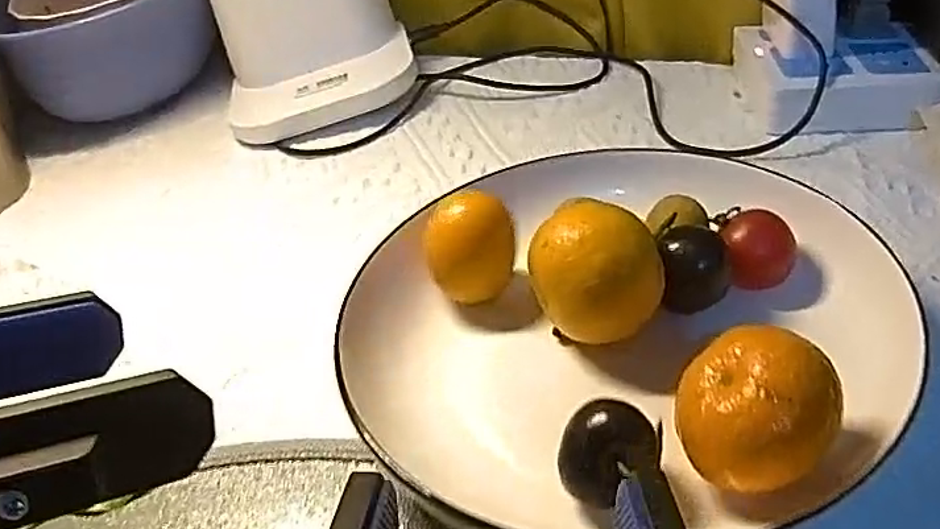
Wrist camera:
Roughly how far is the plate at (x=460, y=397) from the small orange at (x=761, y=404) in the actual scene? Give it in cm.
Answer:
9.8 cm.
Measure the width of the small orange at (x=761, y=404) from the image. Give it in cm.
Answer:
4.3 cm.
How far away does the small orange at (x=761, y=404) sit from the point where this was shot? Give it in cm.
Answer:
18.9 cm.
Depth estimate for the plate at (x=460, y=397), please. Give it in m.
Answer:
0.250 m.
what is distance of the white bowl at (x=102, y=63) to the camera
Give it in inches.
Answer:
15.3 in.
